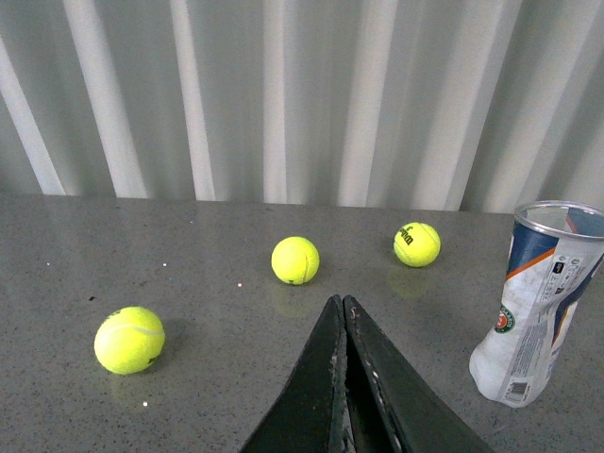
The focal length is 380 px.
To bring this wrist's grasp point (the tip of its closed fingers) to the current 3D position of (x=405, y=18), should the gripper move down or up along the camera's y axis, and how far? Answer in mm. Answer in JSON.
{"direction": "up", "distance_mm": 349}

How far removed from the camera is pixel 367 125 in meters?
0.66

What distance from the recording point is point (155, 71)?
632 mm

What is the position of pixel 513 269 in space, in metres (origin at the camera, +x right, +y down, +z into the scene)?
(0.178, 0.031, 0.313)

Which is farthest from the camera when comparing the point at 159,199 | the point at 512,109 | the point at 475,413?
the point at 159,199

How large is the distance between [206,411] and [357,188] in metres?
0.49

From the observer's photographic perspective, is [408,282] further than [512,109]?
No

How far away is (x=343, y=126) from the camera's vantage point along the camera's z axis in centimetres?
67.7

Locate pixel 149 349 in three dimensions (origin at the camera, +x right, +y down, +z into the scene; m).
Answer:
(-0.155, 0.120, 0.381)

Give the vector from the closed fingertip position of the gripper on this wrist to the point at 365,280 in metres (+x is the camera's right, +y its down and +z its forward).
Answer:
(0.085, 0.050, 0.451)

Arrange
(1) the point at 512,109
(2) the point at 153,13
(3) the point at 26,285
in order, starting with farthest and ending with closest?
(1) the point at 512,109
(2) the point at 153,13
(3) the point at 26,285

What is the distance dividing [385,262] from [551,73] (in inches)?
16.23

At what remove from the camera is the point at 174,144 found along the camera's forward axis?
705 millimetres

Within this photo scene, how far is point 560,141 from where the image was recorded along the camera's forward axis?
0.68 meters

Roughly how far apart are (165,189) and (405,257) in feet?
1.61

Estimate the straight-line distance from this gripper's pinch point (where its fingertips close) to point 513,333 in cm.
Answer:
29.9

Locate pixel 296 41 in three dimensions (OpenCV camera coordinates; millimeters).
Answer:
(-7, -298, 587)

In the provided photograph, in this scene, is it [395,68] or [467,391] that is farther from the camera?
[395,68]

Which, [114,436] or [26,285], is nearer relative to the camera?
[114,436]

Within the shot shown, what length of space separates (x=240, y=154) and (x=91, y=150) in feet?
0.96

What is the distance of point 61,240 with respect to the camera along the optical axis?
610 mm

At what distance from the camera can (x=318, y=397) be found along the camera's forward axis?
64 mm

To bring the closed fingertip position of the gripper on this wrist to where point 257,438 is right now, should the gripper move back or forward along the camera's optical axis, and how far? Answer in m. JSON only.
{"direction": "back", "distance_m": 0.045}

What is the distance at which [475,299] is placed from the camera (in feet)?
1.73

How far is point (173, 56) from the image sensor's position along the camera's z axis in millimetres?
610

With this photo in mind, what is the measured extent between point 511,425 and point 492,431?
0.02m

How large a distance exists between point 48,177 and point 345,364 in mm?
829
